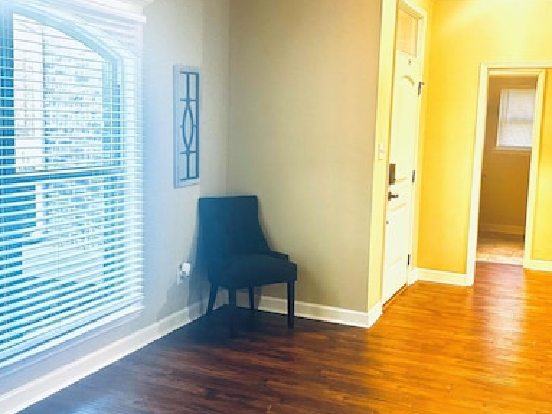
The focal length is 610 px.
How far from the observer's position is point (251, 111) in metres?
4.59

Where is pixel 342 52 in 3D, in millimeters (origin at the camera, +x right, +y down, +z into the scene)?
(463, -1074, 4245)

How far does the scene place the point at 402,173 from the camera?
509cm

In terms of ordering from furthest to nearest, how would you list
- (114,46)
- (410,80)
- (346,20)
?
(410,80), (346,20), (114,46)

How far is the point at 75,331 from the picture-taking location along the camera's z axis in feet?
11.1

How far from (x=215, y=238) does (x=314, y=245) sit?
743 millimetres

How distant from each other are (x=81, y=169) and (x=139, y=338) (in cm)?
120

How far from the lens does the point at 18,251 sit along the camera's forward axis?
298 cm

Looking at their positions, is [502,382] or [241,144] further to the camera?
[241,144]

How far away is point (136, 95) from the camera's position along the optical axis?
144 inches

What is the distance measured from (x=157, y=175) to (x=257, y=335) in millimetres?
1272

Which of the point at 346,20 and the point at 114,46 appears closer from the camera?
the point at 114,46

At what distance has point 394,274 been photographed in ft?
16.8

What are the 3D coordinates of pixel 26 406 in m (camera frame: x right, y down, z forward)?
(-1.25, 1.00, 3.10)

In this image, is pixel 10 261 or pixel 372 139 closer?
pixel 10 261

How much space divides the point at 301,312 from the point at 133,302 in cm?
136

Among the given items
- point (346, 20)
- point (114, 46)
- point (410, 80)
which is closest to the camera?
point (114, 46)

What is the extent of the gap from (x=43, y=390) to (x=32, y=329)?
0.35 m

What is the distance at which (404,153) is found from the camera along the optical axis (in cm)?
507

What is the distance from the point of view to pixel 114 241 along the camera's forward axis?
3.62m

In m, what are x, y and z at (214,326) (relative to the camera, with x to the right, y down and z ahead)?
(-0.44, 0.84, 4.32)

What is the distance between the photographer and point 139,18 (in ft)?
11.8

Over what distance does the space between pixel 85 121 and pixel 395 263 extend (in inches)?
113
